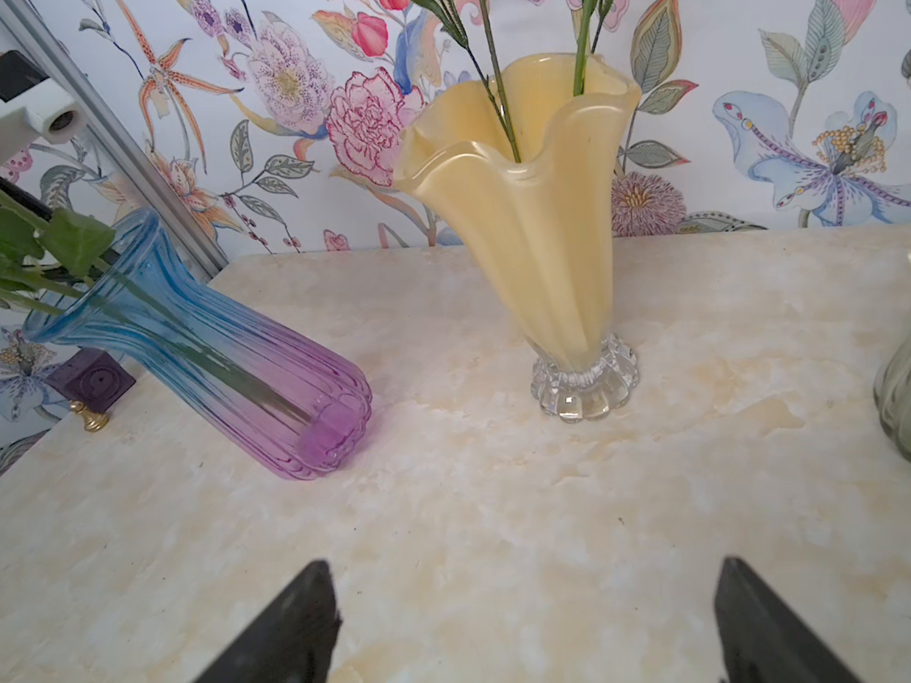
Ignoring sideways offset, the yellow vase at (x=527, y=214) is ahead of the fingertips along the gripper's axis by 19.0 centimetres.
Relative to where the jaws point in the wrist view, the yellow vase at (x=527, y=214) is 1.7 centimetres up.
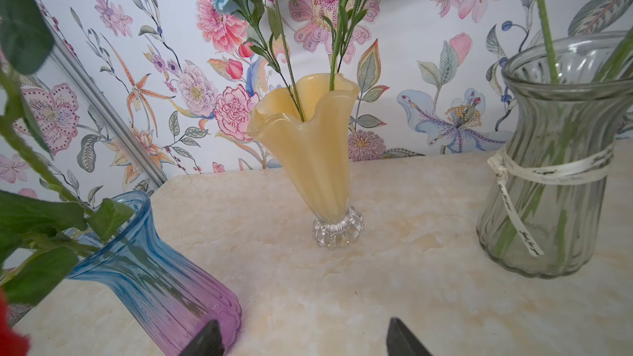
Ignoring sideways offset, the vase at (x=570, y=114) is ahead of the fingertips along the gripper's axis by 13.4 centimetres.
Relative to where the jaws point in the wrist view, the vase at (x=570, y=114) is 5.7 centimetres up.
